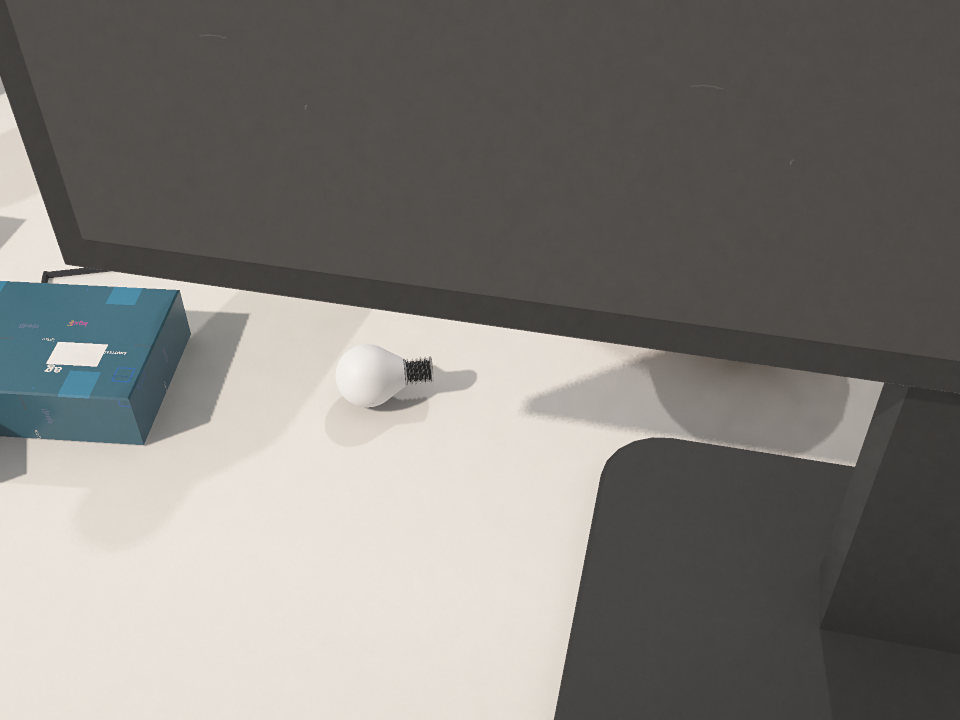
(1) Work out how far the bulb at pixel <377, 374> is from the camera's viewpoint. (Unit: mm) Roughly is fine. Digits only.
Solution: 443
(2) What's the as-the-crow-flies distance from the spot at <263, 311> to the bulb at pixel <377, 374>? (Unit: mm) Roughly is fine. Digits only.
Solution: 92
(3) The spot at <788, 362> — depth? (Unit: mm) Roughly is fine. Digits only.
Solution: 280
(4) Checking: how far is the spot at <620, 483> from the spot at <793, 380>? (Unit: mm) Roughly is fine. Digits only.
Solution: 106
(5) The spot at <823, 693> — depth? (Unit: mm) Roughly is fine. Digits only.
Solution: 350
(6) Depth reading at the spot at <263, 311>? (Unit: mm) Roughly is fine. Digits only.
Solution: 506
